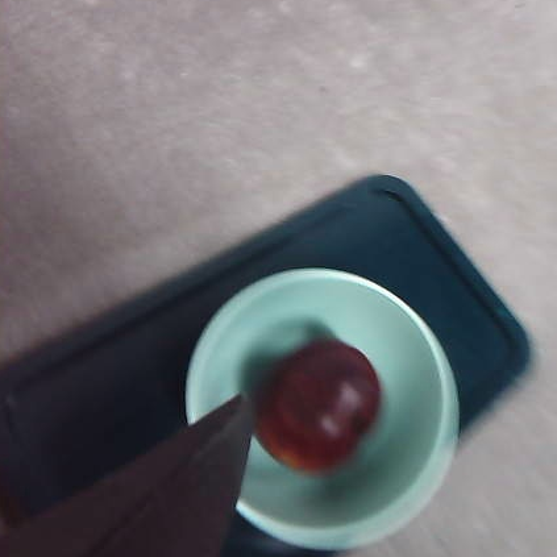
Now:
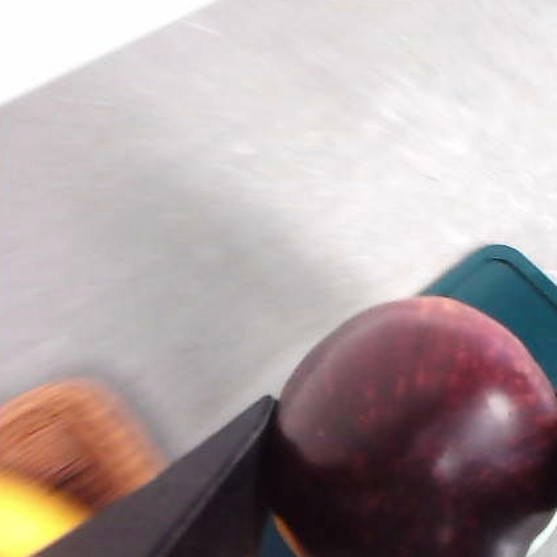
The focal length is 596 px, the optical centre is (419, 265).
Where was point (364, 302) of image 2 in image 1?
[222, 211]
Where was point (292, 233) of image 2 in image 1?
[140, 113]
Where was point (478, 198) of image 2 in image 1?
[373, 122]
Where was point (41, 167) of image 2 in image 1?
out of view
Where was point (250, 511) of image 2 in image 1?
on the gripper
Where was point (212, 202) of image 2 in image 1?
[34, 52]
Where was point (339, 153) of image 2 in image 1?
[214, 33]
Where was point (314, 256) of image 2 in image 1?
[164, 145]
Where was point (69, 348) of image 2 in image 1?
out of view
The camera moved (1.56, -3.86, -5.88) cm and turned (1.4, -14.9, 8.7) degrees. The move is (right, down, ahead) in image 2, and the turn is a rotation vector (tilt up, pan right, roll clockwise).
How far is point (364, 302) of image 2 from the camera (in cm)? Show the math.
Match in image 1: (222, 211)
Lens distortion: small
Without the rotation = (222, 211) rotated by (-1.4, 14.9, -8.7) degrees = (379, 245)
Disparity in y = 245 − 302 = -57 px
Pixels from centre = 245 − 265 = -20 px
Depth = (focal length × move down − pixels from centre × move ahead) ÷ disparity = (596 × (-3.86) − (-20) × (-5.88)) ÷ (-57) = (-2300.56 − 117.6) ÷ (-57) = -2418.16 ÷ (-57) = 42.4 cm
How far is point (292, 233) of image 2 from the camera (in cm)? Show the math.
Match in image 1: (140, 113)
Lens distortion: small
Without the rotation = (140, 113) rotated by (-1.4, 14.9, -8.7) degrees = (296, 169)
Disparity in y = 169 − 233 = -64 px
Pixels from centre = 169 − 265 = -96 px
Depth = (focal length × move down − pixels from centre × move ahead) ÷ disparity = (596 × (-3.86) − (-96) × (-5.88)) ÷ (-64) = (-2300.56 − 564.48) ÷ (-64) = -2865.04 ÷ (-64) = 44.8 cm
